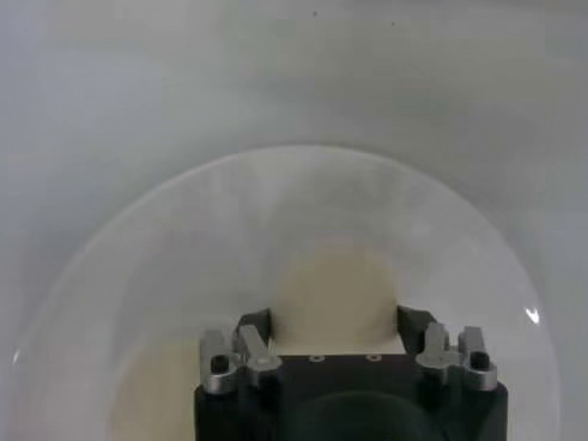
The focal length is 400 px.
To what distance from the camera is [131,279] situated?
0.22 m

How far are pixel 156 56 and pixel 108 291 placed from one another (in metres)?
0.13

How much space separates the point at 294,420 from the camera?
12.9cm

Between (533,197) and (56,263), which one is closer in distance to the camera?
(56,263)

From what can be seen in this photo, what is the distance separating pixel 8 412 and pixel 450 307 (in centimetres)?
25.3

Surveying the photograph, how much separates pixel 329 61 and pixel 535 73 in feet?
0.48

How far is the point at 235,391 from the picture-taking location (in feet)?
0.49

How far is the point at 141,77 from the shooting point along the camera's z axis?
0.23 metres

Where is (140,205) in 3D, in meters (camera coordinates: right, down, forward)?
(-0.082, -0.008, 0.218)

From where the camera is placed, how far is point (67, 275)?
211mm

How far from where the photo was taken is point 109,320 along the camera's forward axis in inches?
8.56

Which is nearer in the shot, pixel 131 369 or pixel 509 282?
pixel 131 369

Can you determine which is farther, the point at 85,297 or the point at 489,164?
the point at 489,164

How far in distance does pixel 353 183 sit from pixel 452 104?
0.294ft

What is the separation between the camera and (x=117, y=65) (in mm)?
228

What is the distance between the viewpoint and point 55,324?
0.692 feet

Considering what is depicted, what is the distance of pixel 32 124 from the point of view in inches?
8.71

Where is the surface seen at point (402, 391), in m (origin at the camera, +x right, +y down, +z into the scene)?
(0.040, 0.063, 0.142)

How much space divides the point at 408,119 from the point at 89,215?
19.8 cm

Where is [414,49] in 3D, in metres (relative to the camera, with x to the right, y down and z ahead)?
(0.078, -0.110, 0.250)

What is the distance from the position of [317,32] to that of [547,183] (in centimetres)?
18.5
